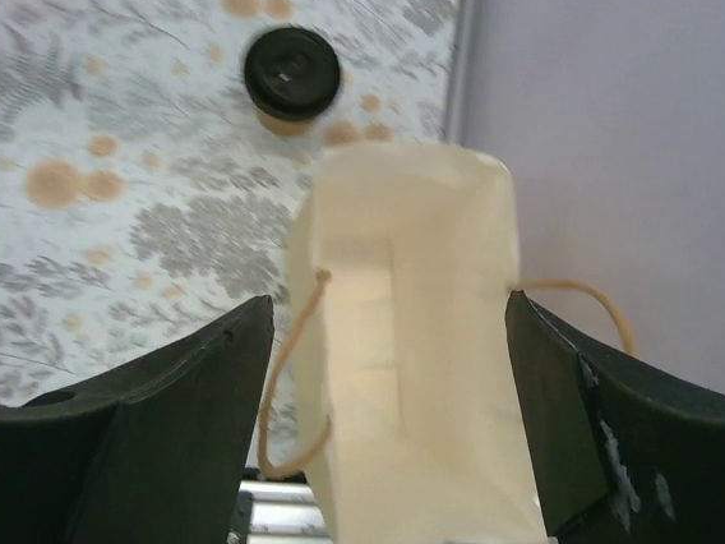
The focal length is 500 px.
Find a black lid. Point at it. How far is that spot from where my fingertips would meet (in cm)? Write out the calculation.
Where the fingertips would meet: at (390, 307), depth: about 14.9 cm
Black lid: at (290, 64), depth: about 43.4 cm
Forward = object depth - fingertip depth = 43.4 - 14.9 = 28.5 cm
Right of the fingertips: about -8.9 cm
Down from the fingertips: about -17.4 cm
Total distance = sqrt(forward^2 + right^2 + down^2) = sqrt(28.5^2 + (-8.9)^2 + (-17.4)^2) = 34.6 cm
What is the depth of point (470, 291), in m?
0.365
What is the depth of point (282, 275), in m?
0.511
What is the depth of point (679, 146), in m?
0.310
